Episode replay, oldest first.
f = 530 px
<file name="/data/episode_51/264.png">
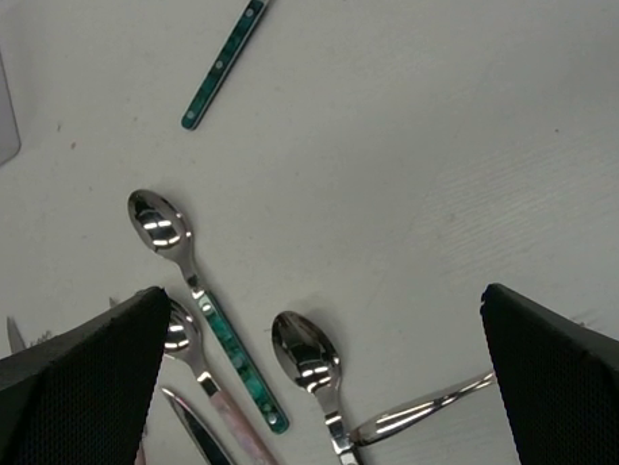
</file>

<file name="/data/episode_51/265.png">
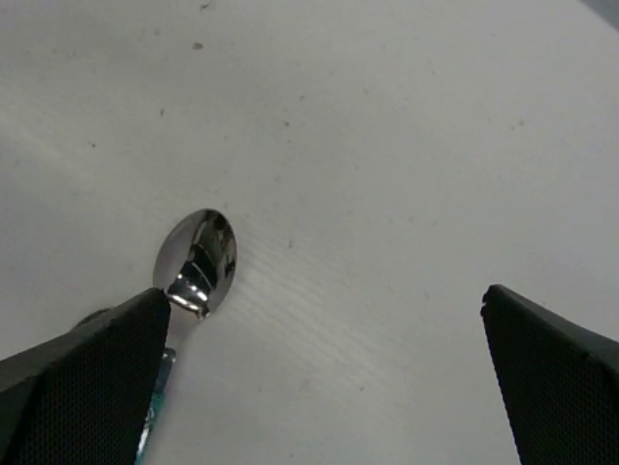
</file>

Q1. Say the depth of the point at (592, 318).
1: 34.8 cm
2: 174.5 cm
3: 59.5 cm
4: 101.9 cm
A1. 1

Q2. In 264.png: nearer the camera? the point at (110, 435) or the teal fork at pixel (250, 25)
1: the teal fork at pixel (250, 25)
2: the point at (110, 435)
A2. 2

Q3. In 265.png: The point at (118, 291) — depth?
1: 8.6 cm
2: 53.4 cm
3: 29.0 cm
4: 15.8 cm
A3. 3

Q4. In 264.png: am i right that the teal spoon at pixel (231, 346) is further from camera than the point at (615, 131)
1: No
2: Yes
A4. 2

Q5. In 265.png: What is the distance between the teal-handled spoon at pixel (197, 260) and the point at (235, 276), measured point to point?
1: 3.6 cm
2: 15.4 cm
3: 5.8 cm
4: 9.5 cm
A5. 1

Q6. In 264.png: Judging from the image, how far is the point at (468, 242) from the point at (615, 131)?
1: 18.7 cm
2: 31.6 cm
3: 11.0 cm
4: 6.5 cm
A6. 3

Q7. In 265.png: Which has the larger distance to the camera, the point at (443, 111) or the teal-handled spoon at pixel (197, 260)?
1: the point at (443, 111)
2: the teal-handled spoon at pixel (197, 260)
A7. 1

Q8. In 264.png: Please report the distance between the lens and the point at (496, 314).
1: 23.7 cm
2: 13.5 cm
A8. 2

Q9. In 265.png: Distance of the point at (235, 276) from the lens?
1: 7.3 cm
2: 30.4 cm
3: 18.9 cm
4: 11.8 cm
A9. 2

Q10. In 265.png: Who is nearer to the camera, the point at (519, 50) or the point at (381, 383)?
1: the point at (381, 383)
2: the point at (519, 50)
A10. 1

